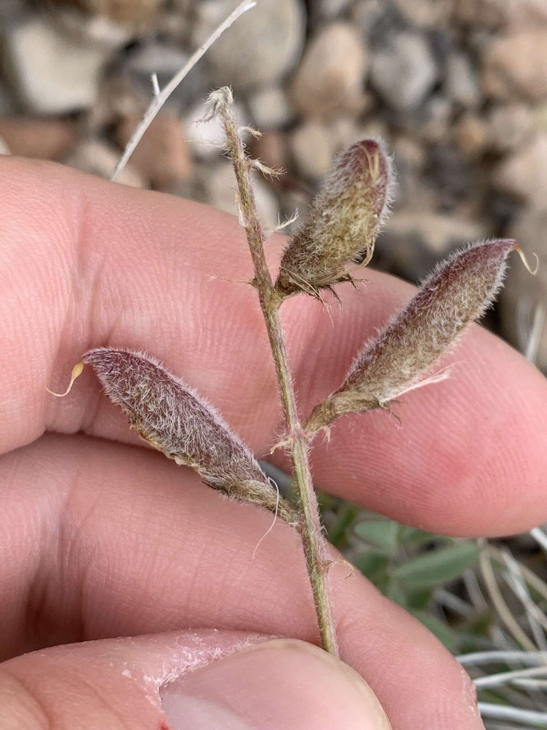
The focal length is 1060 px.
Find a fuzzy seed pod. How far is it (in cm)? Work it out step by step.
Location: (184, 426)
Opposite edges: (89, 350), (295, 521)
Size in pixels = √((295 − 89)² + (521 − 350)²) = 268 px
True size ≈ 2.0 cm
Distance from the camera = focal length × true size ÷ size in pixels = 1060 × 2.0 ÷ 268 = 7.9 cm
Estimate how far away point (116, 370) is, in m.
0.081
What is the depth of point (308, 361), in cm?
9.7
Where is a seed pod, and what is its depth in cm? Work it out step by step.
Location: (420, 332)
Opposite edges: (311, 433), (510, 240)
Size in pixels = √((510 − 311)² + (433 − 240)²) = 277 px
True size ≈ 2.1 cm
Distance from the camera = focal length × true size ÷ size in pixels = 1060 × 2.1 ÷ 277 = 8.0 cm
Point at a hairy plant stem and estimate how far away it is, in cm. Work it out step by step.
Location: (284, 383)
Opposite edges: (223, 89), (337, 654)
Size in pixels = √((337 − 223)² + (654 − 89)²) = 576 px
True size ≈ 4.3 cm
Distance from the camera = focal length × true size ÷ size in pixels = 1060 × 4.3 ÷ 576 = 7.9 cm
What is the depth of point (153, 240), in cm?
9.3
